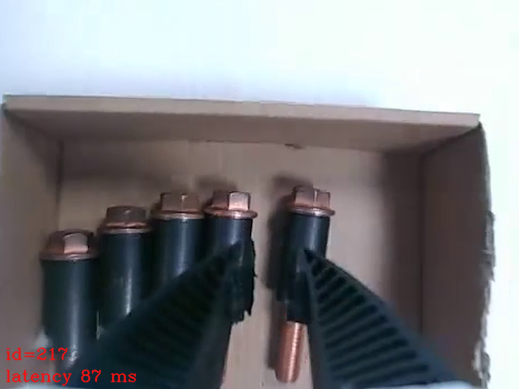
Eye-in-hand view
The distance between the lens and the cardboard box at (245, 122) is 0.157 metres.
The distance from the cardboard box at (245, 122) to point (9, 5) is 0.104 metres.
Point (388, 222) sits 0.197 metres from the camera.
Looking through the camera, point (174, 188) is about 0.192 metres away.
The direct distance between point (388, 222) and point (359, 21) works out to 0.082 metres.
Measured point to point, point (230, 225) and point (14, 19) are 0.110 metres apart.
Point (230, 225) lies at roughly 0.178 metres from the camera.
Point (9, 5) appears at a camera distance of 0.188 metres.
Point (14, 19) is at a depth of 0.189 metres.
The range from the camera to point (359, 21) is 0.198 metres.
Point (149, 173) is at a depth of 0.191 metres.
